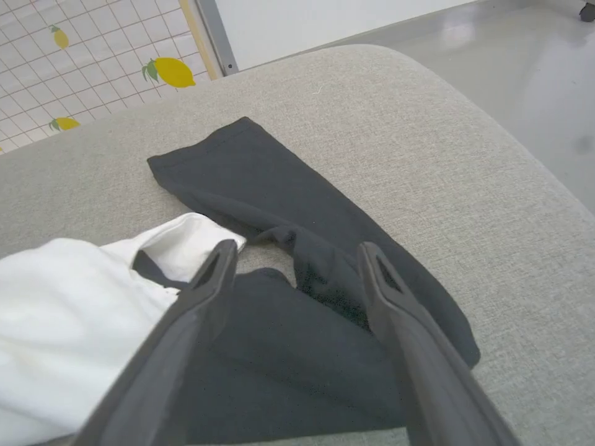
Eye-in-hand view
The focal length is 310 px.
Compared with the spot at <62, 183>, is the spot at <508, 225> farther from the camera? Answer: no
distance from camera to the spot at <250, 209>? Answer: Around 198 mm.
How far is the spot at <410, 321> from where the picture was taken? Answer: Roughly 77 mm.
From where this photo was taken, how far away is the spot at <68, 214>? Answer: About 240 mm from the camera.
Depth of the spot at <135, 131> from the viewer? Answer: Roughly 308 mm from the viewpoint.
